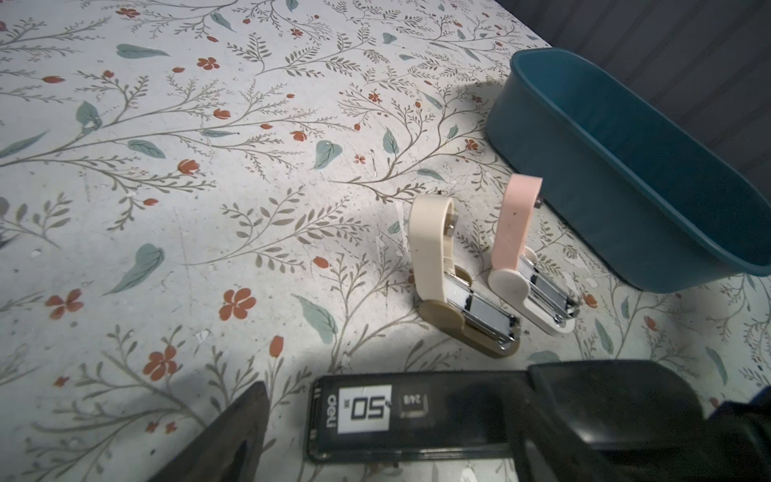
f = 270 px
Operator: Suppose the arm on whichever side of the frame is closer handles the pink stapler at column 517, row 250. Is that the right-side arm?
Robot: yes
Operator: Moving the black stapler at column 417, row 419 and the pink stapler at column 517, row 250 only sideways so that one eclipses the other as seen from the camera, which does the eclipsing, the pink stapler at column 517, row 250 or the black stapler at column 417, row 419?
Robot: the black stapler
